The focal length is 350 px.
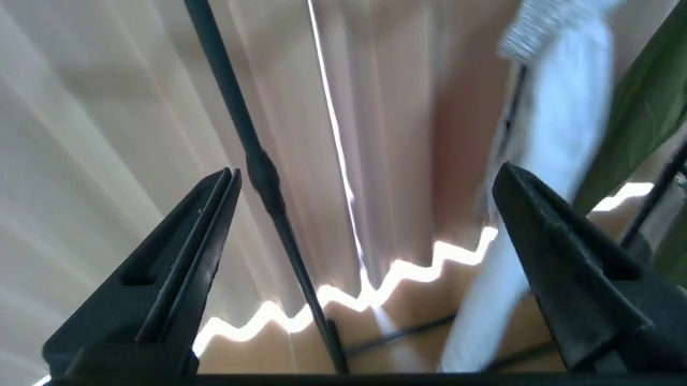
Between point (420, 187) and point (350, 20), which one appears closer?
point (350, 20)

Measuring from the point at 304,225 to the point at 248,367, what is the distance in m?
0.546

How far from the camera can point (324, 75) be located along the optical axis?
22.12 inches

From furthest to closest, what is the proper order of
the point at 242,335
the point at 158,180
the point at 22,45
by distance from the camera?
the point at 242,335 > the point at 158,180 > the point at 22,45

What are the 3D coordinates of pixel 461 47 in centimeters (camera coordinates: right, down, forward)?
(21.0, -25.2, 60.7)

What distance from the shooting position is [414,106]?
670 mm

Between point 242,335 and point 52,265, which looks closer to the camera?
point 52,265

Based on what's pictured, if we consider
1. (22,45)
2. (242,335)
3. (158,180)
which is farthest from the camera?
(242,335)

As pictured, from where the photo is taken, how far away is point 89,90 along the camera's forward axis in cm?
49.5

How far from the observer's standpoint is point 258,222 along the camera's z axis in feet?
2.434

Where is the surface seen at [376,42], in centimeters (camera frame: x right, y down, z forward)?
(5.7, -23.8, 55.4)

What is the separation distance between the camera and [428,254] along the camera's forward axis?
1.061 metres

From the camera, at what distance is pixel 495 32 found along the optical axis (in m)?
0.600

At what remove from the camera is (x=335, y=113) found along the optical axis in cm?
62.9

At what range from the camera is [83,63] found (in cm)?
46.8

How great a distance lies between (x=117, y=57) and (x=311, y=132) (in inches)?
12.17

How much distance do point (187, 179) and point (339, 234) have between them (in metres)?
0.375

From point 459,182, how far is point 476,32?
14.83 inches

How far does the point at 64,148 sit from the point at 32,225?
19.9cm

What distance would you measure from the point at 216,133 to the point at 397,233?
0.548 metres

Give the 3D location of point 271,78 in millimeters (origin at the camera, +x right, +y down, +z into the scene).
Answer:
(-108, -176, 542)

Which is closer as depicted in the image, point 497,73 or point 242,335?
point 497,73

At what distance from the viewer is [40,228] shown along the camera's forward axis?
0.635m
